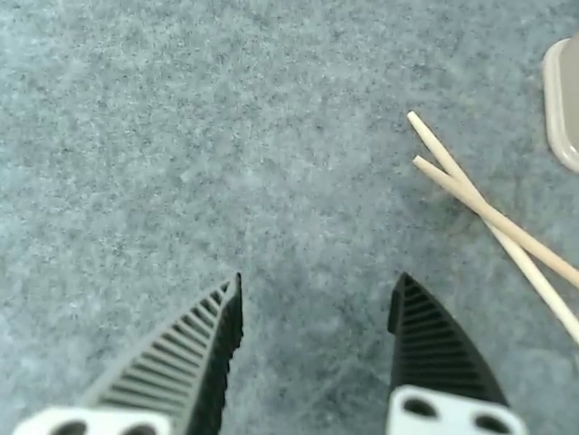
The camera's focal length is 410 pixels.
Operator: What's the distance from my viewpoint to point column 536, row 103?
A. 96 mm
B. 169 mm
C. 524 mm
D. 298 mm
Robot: B
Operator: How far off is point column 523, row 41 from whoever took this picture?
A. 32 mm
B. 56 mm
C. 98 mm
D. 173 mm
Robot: D
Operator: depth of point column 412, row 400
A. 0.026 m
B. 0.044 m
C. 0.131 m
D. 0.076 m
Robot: D
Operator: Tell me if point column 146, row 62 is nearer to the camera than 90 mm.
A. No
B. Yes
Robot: A
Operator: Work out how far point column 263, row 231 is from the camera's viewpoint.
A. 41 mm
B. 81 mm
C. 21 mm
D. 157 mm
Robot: D
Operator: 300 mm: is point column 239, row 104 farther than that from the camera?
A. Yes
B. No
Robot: B
